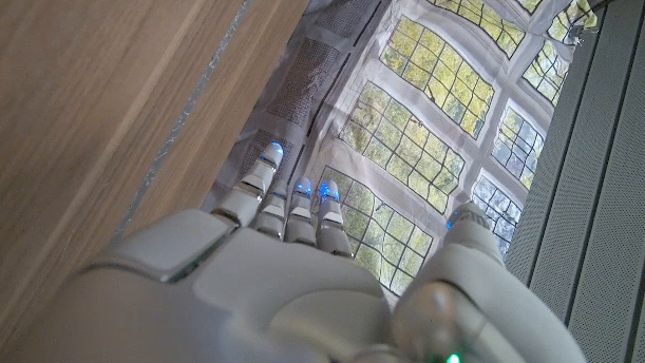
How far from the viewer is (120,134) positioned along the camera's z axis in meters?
0.213

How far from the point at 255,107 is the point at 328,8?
0.314 meters

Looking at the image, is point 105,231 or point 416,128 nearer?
point 105,231

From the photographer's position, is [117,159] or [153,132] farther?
[153,132]

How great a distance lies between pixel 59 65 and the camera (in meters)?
0.144

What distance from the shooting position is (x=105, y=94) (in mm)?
181

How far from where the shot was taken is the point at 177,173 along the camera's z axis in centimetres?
35.0

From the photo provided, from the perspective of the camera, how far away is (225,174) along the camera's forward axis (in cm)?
55.5

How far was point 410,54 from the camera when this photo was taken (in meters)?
0.617

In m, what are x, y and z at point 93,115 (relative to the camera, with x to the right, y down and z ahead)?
(-0.170, -0.045, 0.179)

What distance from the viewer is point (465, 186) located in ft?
2.092

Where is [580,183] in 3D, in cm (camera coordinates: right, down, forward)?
(142.1, 0.8, 126.1)

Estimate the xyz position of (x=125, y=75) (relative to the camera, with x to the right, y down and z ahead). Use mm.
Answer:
(-155, -77, 190)

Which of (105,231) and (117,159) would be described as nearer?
(117,159)

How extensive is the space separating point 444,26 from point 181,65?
0.700m

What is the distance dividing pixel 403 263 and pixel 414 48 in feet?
1.694

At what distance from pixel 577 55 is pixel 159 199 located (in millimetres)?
2549

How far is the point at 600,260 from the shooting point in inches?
40.95

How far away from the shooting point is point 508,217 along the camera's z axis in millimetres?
687

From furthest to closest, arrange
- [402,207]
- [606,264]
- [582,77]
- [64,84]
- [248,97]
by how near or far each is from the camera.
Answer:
[582,77], [606,264], [402,207], [248,97], [64,84]

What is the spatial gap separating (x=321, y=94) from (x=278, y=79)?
0.120m

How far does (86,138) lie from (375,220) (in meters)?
0.472

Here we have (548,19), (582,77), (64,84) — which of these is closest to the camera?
(64,84)
